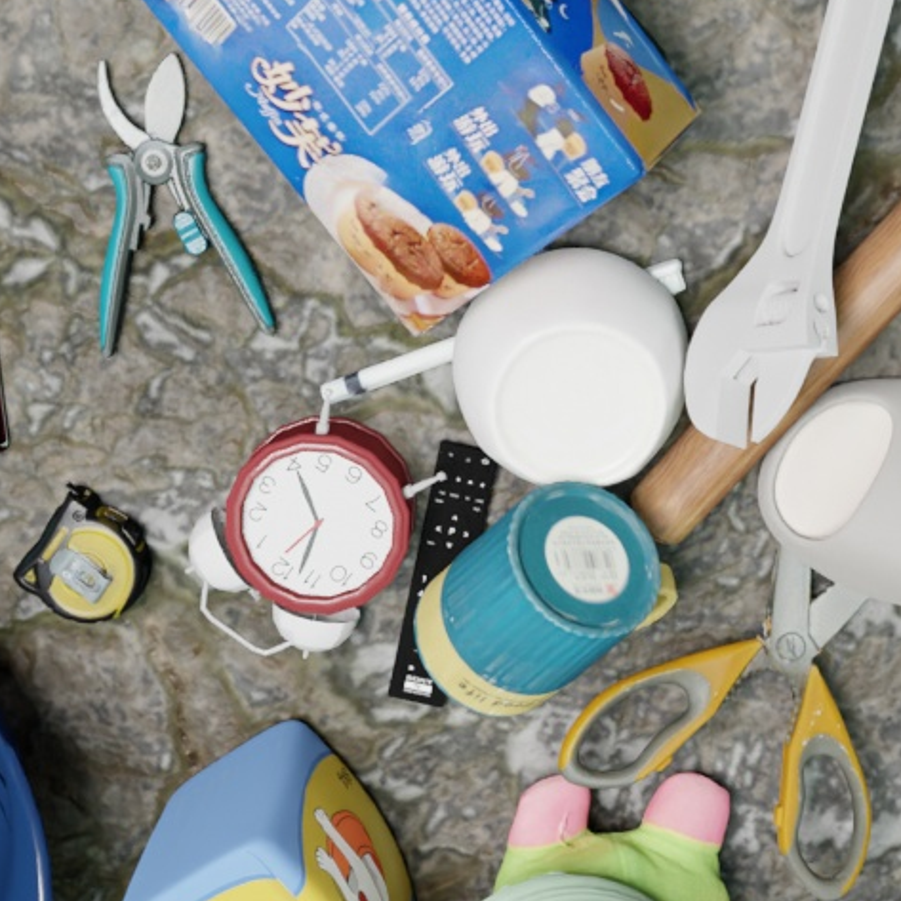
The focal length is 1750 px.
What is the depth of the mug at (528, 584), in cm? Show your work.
Opposite edges: (429, 674), (641, 519)
Actual span across the view ~ 12.5 cm
Apparent span = sqrt((641 - 429)**2 + (674 - 519)**2) = 263 px
Distance from the camera = focal length * actual span / apparent span = 1750 * 12.5 / 263 = 83.2 cm
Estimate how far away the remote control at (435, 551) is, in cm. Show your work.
Opposite edges: (472, 444), (412, 701)
Actual span across the view ~ 13.5 cm
Apparent span = sqrt((472 - 412)**2 + (701 - 444)**2) = 264 px
Distance from the camera = focal length * actual span / apparent span = 1750 * 13.5 / 264 = 89.5 cm
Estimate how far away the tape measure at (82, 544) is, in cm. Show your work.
Opposite edges: (124, 512), (56, 614)
Actual span across the view ~ 6.3 cm
Apparent span = sqrt((124 - 56)**2 + (614 - 512)**2) = 123 px
Distance from the camera = focal length * actual span / apparent span = 1750 * 6.3 / 123 = 89.6 cm
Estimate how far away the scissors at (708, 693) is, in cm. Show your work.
Opposite edges: (568, 726), (864, 862)
Actual span across the view ~ 16.2 cm
Apparent span = sqrt((864 - 568)**2 + (862 - 726)**2) = 326 px
Distance from the camera = focal length * actual span / apparent span = 1750 * 16.2 / 326 = 87.0 cm
